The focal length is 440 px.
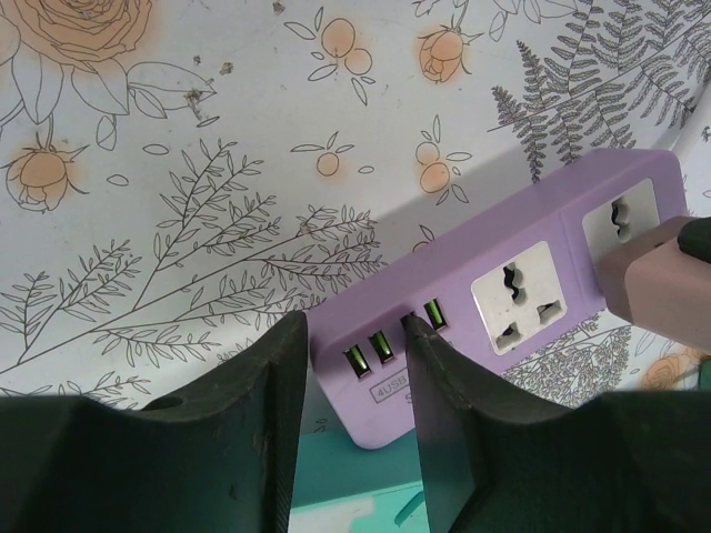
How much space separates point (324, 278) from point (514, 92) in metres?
0.105

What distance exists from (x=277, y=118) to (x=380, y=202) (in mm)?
49

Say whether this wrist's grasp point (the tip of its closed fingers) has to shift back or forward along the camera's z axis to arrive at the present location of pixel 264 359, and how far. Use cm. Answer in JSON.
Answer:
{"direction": "back", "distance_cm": 5.0}

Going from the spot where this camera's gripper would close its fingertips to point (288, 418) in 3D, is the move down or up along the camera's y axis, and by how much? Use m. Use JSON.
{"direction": "down", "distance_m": 0.019}

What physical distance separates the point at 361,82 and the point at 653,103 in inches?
5.35

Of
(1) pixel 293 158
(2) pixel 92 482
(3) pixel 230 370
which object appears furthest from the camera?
(1) pixel 293 158

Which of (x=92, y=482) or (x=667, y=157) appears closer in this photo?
(x=92, y=482)

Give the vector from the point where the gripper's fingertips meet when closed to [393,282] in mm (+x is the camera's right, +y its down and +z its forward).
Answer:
(14, -13, 10)

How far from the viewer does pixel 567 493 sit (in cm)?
3.9

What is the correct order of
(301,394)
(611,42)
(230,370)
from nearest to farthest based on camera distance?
(230,370)
(301,394)
(611,42)

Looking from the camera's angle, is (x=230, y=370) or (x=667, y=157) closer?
(x=230, y=370)

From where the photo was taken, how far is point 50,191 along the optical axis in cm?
13.5

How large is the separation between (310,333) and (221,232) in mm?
47

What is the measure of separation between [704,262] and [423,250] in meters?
0.089

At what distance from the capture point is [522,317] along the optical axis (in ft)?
0.525

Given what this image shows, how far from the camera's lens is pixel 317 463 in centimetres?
15.6

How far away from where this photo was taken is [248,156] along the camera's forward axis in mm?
149

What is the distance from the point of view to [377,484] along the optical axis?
0.146 metres

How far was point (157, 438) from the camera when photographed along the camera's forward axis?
0.046m

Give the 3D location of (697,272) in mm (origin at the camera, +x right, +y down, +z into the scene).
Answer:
(103, 2, 128)

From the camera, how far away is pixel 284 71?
14.5 centimetres

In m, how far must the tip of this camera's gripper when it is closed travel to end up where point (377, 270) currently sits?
0.031

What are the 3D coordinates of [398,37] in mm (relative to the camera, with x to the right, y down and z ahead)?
(17, -81, 153)

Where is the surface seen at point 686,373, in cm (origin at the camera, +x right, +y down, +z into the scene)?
(18.9, 6.0, 24.3)

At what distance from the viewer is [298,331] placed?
0.127 metres
